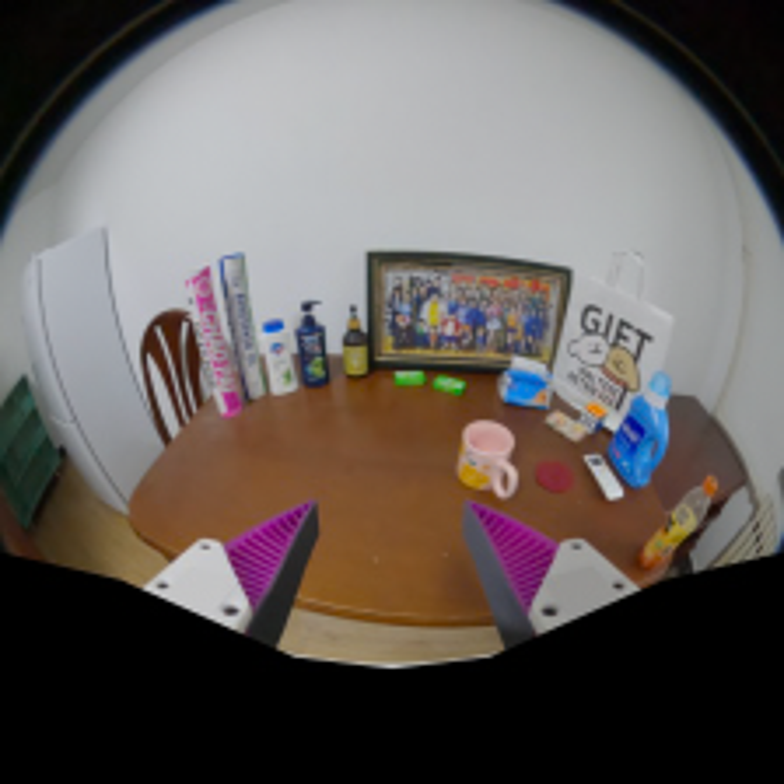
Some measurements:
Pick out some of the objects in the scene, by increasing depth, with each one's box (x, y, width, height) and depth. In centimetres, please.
- blue detergent bottle: [609, 371, 63, 115], 47.9 cm
- white remote control: [584, 455, 39, 45], 48.6 cm
- pink mug: [458, 420, 60, 80], 49.8 cm
- red round coaster: [536, 462, 38, 32], 55.5 cm
- white gift bag: [553, 252, 123, 178], 61.9 cm
- white lotion bottle: [259, 318, 39, 78], 73.0 cm
- blue tissue pack: [497, 357, 56, 53], 77.0 cm
- dark blue pump bottle: [294, 301, 35, 87], 77.4 cm
- brown glass bottle: [343, 304, 25, 74], 82.8 cm
- small green box: [434, 374, 32, 22], 83.0 cm
- framed group photo: [368, 252, 202, 119], 86.7 cm

